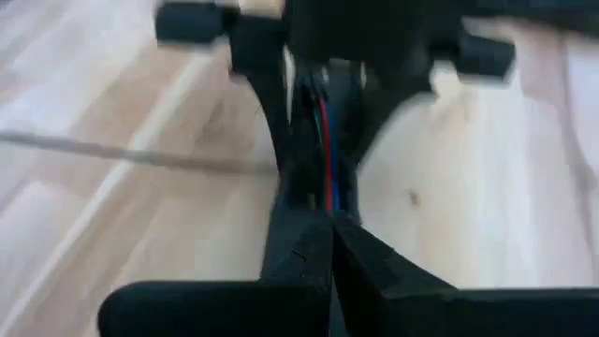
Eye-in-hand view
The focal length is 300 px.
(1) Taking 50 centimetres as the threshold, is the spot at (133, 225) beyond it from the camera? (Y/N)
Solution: N
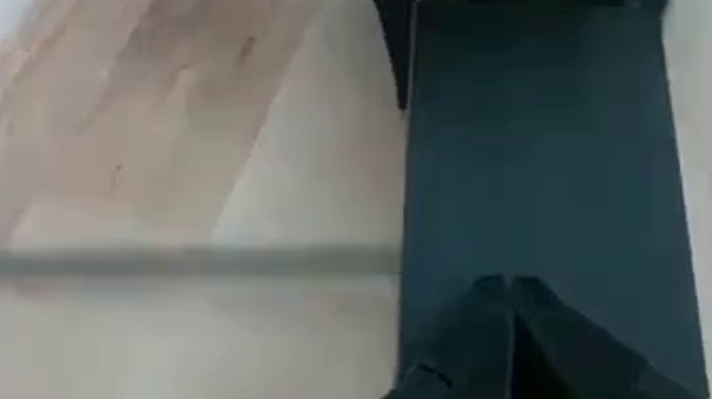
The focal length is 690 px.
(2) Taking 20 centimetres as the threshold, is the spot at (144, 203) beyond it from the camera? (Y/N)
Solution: N
